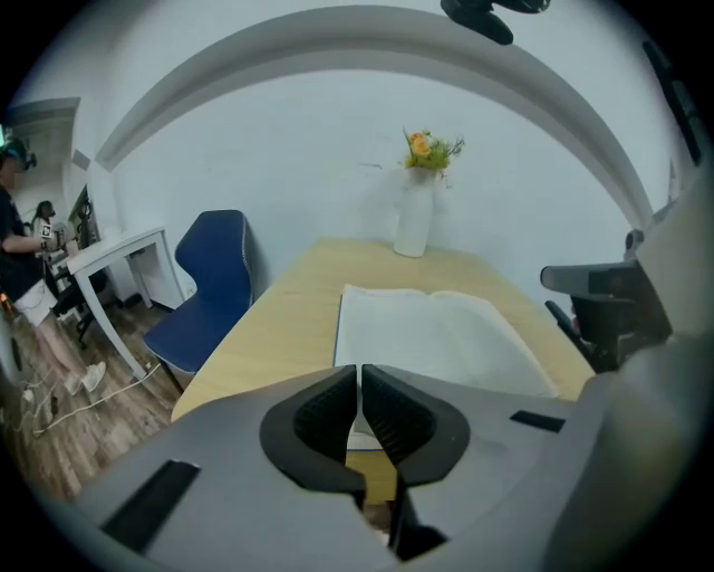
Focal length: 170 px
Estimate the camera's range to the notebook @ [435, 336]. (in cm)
20.2
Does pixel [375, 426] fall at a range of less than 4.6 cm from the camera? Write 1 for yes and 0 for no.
0
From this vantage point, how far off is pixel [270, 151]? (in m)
0.482
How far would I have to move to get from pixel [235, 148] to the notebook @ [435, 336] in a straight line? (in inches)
34.6
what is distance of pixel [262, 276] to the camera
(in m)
0.734
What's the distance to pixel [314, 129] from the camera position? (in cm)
44.3
